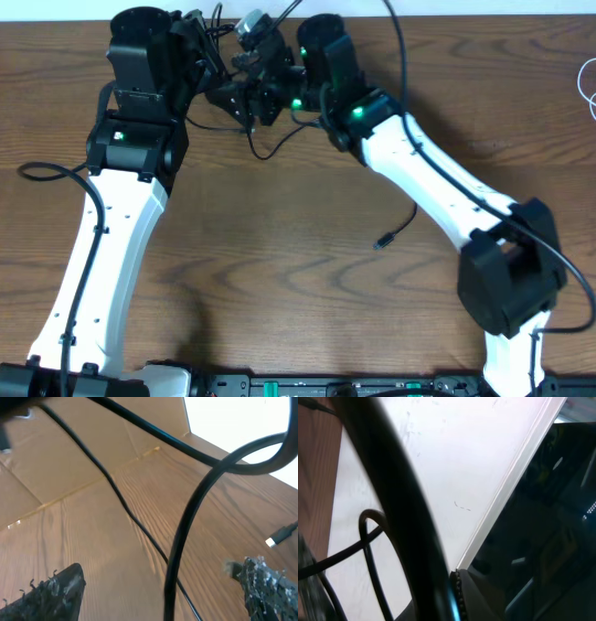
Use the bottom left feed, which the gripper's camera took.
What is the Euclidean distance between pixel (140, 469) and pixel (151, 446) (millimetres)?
116 millimetres.
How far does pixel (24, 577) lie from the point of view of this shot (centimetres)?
52 centimetres.
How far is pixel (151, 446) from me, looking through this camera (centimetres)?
74 centimetres.
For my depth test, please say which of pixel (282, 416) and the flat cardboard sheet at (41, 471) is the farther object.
The flat cardboard sheet at (41, 471).
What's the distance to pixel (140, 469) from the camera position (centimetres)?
69 centimetres.
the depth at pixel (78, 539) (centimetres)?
55 centimetres.
